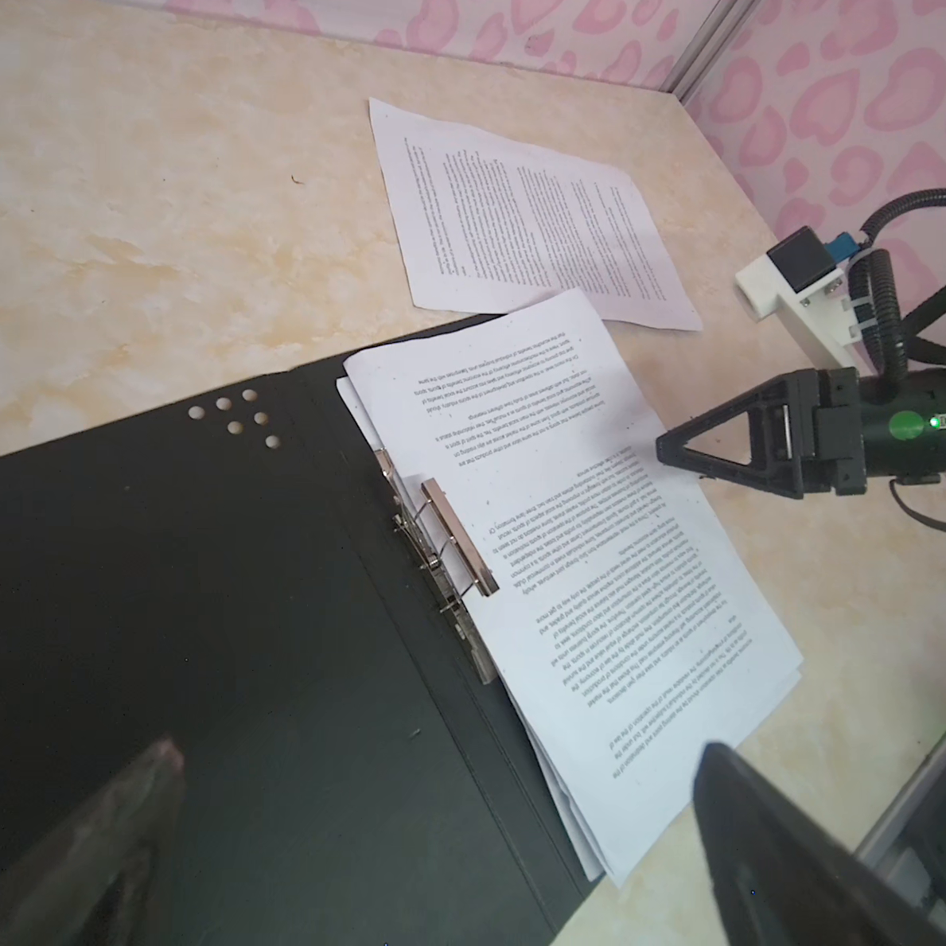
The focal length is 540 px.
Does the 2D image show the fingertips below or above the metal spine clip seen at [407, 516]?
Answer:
below
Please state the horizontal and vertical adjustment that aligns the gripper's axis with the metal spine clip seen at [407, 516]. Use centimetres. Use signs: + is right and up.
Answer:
-1, -7
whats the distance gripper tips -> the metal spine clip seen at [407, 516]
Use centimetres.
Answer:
21
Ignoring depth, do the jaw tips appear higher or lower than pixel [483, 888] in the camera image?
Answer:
higher
